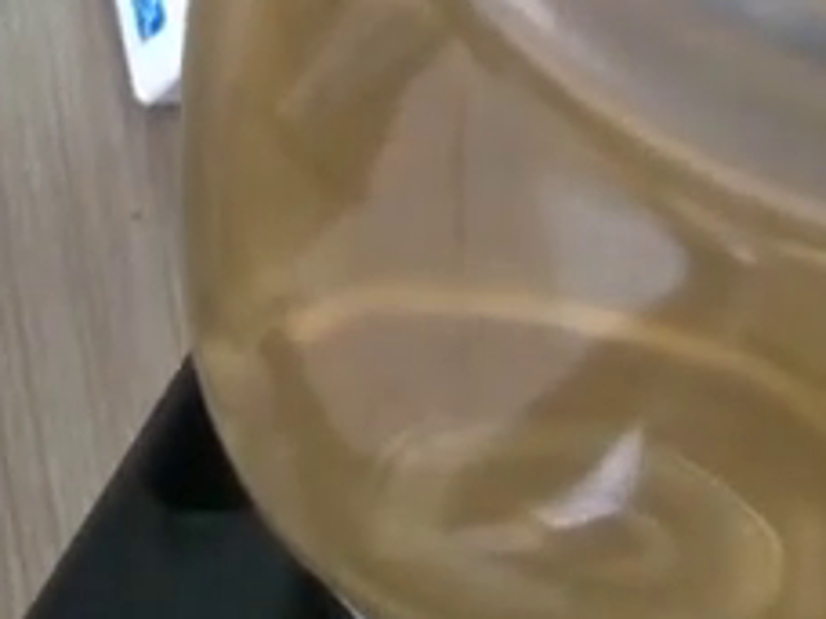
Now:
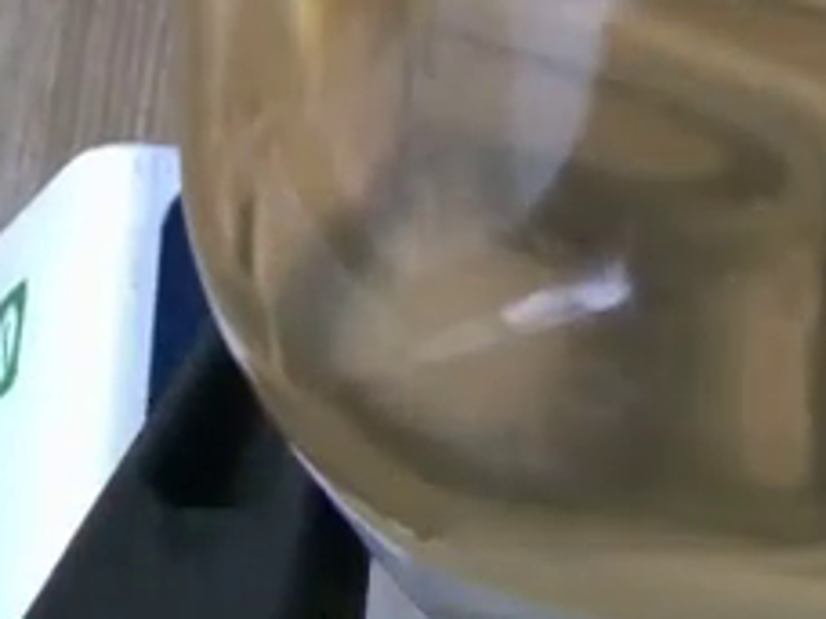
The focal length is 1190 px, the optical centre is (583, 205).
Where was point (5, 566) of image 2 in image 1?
out of view
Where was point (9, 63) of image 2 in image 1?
out of view
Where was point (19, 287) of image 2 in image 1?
out of view
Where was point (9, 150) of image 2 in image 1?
out of view
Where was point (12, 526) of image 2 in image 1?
out of view
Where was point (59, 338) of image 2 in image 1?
out of view
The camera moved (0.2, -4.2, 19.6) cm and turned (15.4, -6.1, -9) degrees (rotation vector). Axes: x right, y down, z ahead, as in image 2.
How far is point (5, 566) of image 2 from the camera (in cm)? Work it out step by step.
Match in image 1: out of view, so can't triangulate
Depth ~ 16.3 cm
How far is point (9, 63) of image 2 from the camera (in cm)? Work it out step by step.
Match in image 1: out of view, so can't triangulate
Depth ~ 22.9 cm
